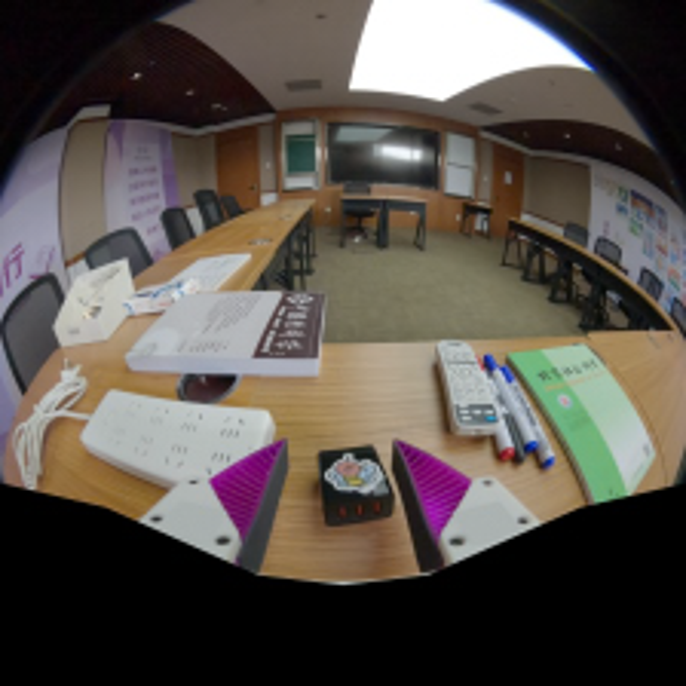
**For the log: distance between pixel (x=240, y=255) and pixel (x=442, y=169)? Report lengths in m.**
5.525

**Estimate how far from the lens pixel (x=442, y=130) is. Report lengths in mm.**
3917

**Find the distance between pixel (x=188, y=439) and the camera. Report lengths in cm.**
18.5

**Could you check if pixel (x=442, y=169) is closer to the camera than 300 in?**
Yes

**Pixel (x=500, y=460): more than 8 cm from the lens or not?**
Yes

